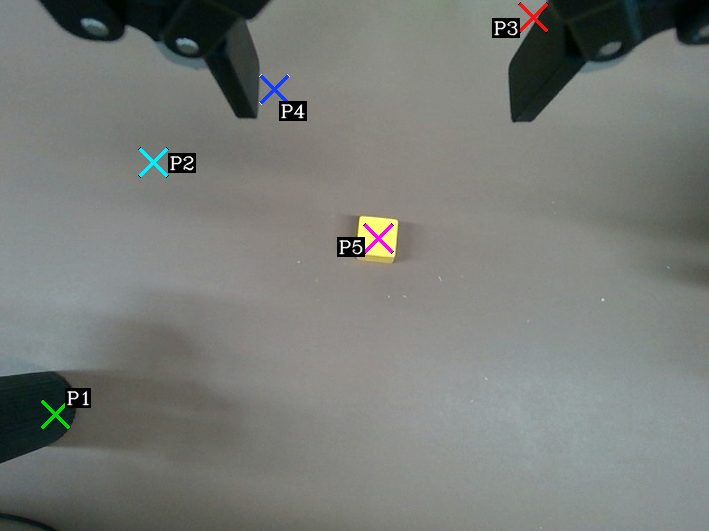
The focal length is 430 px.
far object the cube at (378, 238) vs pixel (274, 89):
Pixel (274, 89)
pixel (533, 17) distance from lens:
25.7 inches
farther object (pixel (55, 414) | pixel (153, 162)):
Pixel (153, 162)
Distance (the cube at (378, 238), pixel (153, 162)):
13.8 inches
